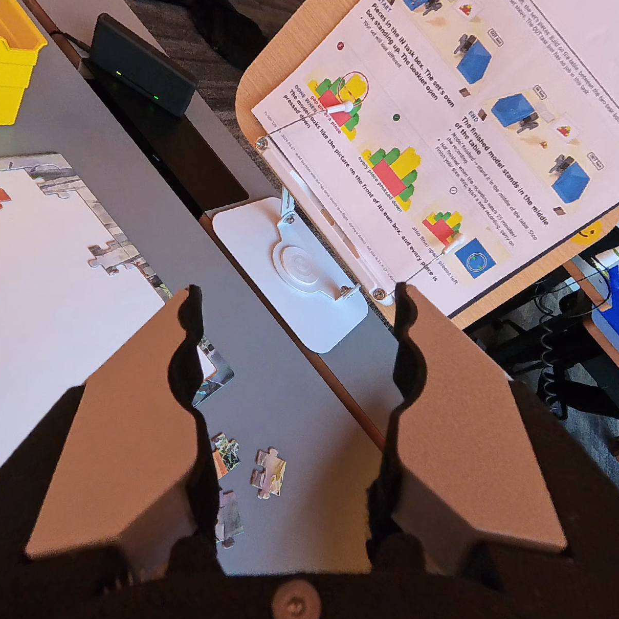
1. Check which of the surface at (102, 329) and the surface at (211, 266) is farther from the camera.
The surface at (211, 266).
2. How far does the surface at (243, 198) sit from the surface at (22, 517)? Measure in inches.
Around 22.0 inches.
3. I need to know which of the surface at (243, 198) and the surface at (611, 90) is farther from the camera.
The surface at (243, 198).
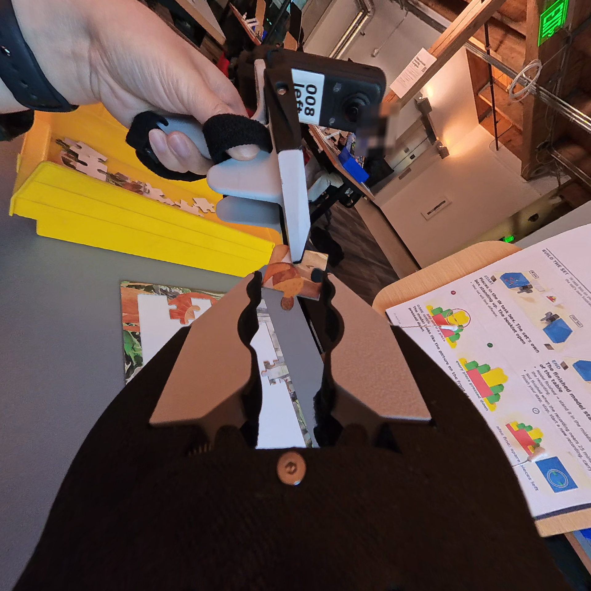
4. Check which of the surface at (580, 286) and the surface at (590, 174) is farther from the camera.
The surface at (590, 174).
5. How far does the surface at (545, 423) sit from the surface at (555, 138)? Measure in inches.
Around 275.6 inches.
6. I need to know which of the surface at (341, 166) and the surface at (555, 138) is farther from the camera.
The surface at (555, 138).
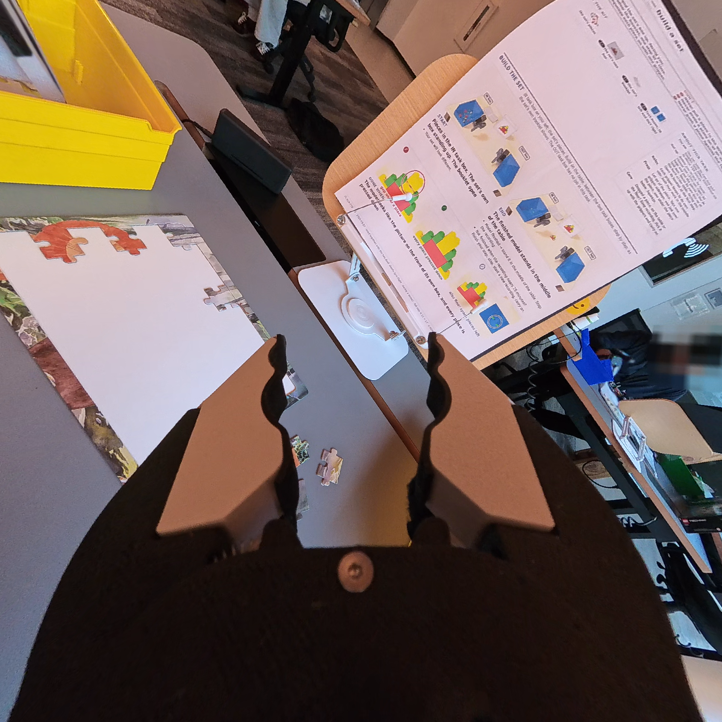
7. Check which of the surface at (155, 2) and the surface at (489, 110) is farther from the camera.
The surface at (155, 2).
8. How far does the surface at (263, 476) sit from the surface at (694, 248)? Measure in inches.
Around 186.9 inches.
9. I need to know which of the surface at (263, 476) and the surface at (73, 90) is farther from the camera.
The surface at (73, 90).
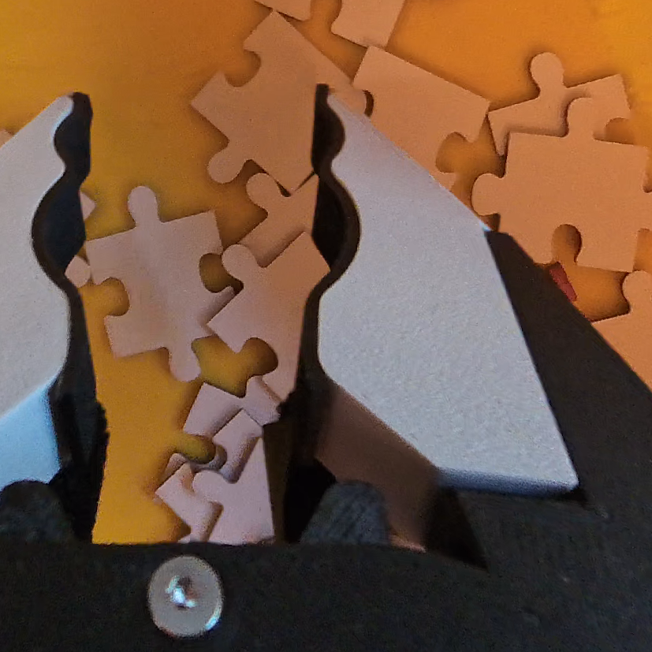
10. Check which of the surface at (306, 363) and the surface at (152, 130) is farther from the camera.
The surface at (152, 130).
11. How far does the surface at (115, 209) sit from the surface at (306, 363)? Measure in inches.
Around 3.8 inches.
